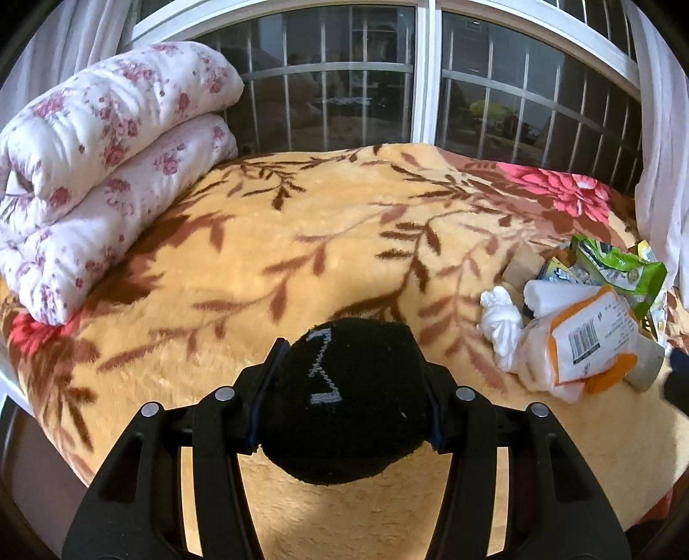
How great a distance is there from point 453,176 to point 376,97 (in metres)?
0.33

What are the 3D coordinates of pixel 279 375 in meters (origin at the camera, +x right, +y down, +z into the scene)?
(-0.021, 0.030, 0.077)

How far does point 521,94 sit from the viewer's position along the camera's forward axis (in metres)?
0.47

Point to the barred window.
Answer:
(345, 78)

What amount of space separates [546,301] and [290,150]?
29.88 inches

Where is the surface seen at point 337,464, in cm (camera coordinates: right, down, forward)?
(-0.3, 5.4, 6.4)

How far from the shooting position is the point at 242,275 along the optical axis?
25.7 centimetres

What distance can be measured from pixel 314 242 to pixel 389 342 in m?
0.22

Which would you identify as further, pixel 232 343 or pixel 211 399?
pixel 232 343

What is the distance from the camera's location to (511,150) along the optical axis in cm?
58.7

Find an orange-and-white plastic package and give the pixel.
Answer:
[590,345]

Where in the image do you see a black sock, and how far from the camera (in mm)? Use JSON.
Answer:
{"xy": [345, 401], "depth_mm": 65}

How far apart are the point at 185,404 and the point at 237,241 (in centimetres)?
20.2

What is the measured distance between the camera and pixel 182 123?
0.36m

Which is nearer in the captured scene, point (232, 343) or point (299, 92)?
point (232, 343)

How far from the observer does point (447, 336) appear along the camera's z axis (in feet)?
0.68

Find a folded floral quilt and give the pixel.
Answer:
[99, 172]

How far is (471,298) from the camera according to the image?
0.24 m

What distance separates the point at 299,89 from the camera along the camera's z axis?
0.59 meters

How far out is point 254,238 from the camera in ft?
0.96

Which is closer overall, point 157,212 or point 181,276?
point 181,276

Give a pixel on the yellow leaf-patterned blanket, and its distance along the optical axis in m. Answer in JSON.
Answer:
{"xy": [302, 241], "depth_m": 0.288}

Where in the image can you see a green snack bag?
(620,272)
